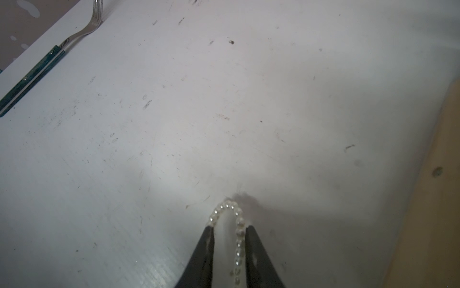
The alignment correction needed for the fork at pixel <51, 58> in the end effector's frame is 249 millimetres to the left and 85 millimetres up.
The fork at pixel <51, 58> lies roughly 322 millimetres from the fingertips.
